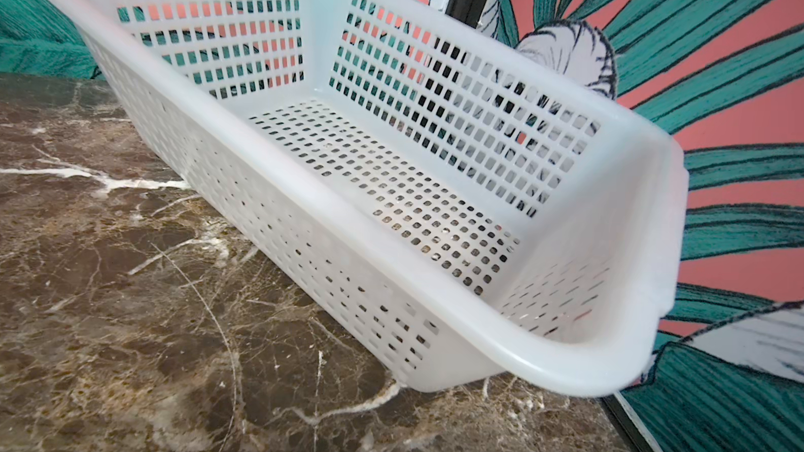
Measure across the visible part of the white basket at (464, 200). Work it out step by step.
Physical size ≈ 27.1 cm
Edges: (65, 13), (657, 319)
Size in the image = √((657 - 65)² + (319 - 13)²) = 666 px
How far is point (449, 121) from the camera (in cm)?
30.5
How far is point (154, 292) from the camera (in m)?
0.197
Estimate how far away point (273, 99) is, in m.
0.339
